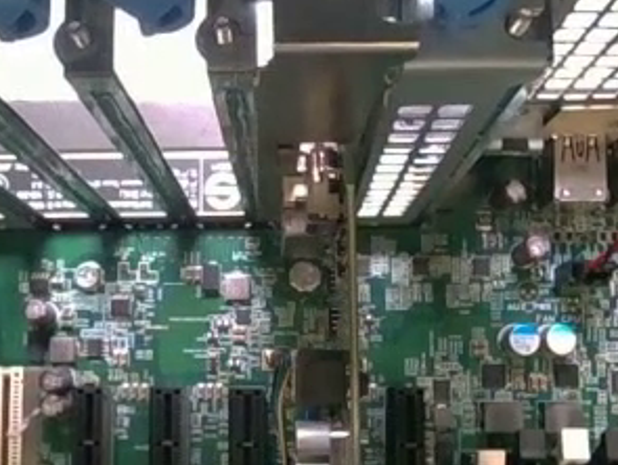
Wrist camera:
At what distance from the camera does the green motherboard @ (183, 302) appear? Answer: 0.221 metres.
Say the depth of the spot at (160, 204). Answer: 0.204 metres.
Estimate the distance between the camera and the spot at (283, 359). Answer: 0.219 metres.
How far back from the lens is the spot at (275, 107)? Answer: 0.137 metres.
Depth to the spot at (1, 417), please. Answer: 0.201 metres.
